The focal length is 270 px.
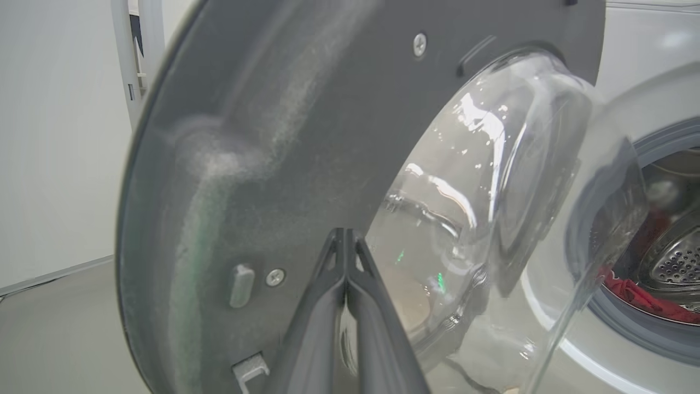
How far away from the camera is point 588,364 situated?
1.240ft

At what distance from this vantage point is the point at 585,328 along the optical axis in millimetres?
382

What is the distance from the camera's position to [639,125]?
0.947ft

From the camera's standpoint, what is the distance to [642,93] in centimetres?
28.0

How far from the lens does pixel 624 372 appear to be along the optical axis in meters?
0.354

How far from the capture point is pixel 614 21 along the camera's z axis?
27.6 centimetres

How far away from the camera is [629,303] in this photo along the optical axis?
35.3 centimetres

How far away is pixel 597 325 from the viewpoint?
1.221ft
